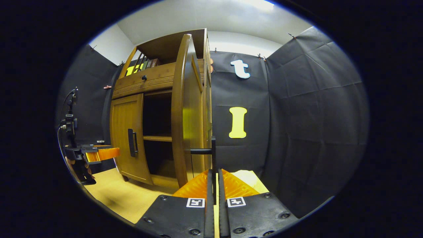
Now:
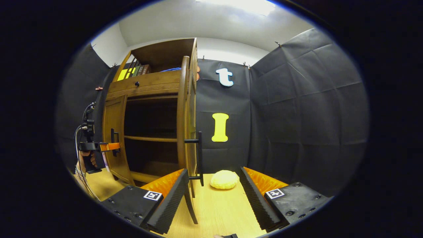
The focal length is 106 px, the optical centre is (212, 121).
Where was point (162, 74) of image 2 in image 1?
[172, 66]
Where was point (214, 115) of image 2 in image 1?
[231, 110]
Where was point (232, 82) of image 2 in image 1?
[248, 74]
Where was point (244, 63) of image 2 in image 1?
[258, 55]
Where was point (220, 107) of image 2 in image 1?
[237, 101]
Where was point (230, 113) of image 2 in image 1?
[248, 107]
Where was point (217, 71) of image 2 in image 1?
[232, 63]
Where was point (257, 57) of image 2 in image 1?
[272, 49]
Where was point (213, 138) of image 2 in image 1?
[231, 135]
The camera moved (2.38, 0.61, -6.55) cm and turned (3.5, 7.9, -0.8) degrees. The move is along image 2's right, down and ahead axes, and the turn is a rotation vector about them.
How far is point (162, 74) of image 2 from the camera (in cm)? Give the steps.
In image 1: (172, 66)
Lens distortion: too large to triangulate
Depth ≈ 44.8 cm
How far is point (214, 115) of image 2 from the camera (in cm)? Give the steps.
In image 1: (231, 110)
Lens distortion: small
Corrected for the turn = (231, 110) rotated by (-3.5, -7.9, 0.8) degrees = (216, 117)
Disparity in x = 216 − 214 = 2 px, too small to triangulate
Depth ≈ 104.3 cm
